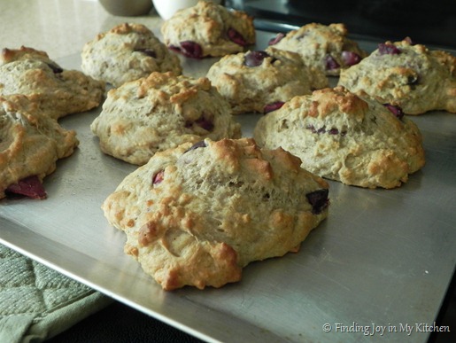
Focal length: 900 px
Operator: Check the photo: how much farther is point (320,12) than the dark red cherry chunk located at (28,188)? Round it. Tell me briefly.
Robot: Roughly 7 inches farther from the camera.
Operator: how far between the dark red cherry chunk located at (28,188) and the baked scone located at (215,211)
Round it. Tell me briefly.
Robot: That's roughly 4 inches.
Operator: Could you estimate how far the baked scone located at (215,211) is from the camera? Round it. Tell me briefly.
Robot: Looks like 14 inches.
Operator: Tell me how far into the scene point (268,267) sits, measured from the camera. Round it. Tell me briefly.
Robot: Approximately 14 inches.
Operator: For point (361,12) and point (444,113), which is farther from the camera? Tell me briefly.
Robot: Looks like point (361,12).
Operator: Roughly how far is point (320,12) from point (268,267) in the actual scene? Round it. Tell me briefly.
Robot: Straight line: 11 inches.
